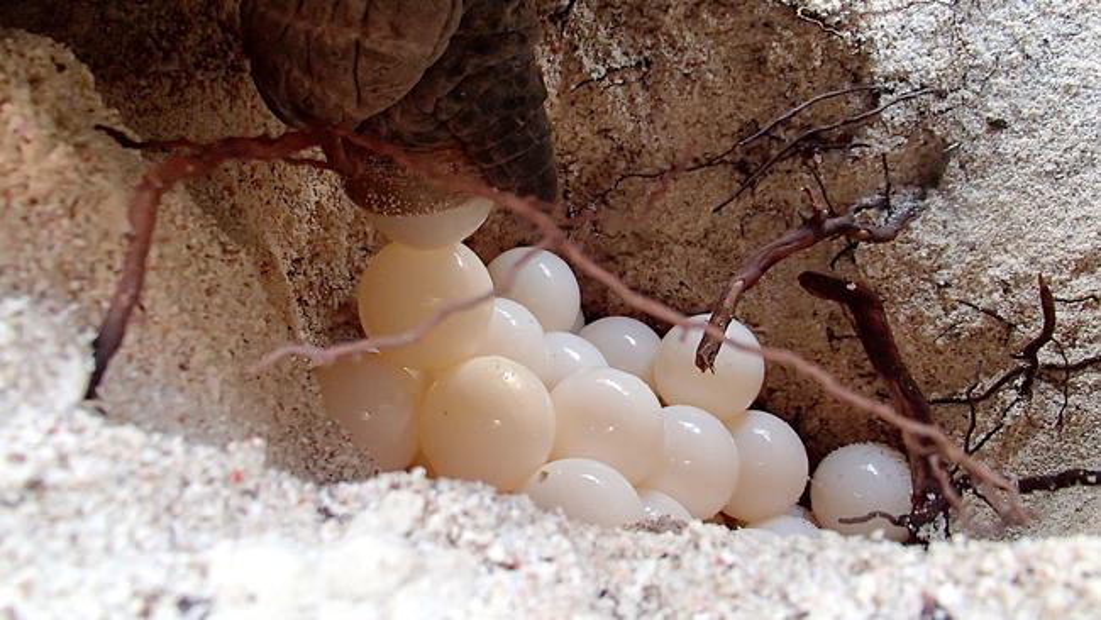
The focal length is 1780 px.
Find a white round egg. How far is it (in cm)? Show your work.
Position in the image: (486, 422)
Edges: (420, 419), (553, 426)
Apparent size = sqrt((553 - 420)**2 + (426 - 419)**2) = 133 px
Physical size ~ 4.4 cm
Distance = focal length * physical size / apparent size = 1780 * 4.4 / 133 = 58.9 cm
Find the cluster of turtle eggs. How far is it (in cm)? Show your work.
Position in the image: (578, 397)
Edges: (359, 315), (903, 509)
Apparent size = sqrt((903 - 359)**2 + (509 - 315)**2) = 578 px
Physical size ~ 20.2 cm
Distance = focal length * physical size / apparent size = 1780 * 20.2 / 578 = 62.2 cm
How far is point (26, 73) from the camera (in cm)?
47.3
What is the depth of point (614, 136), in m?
0.716
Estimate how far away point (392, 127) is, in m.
0.541
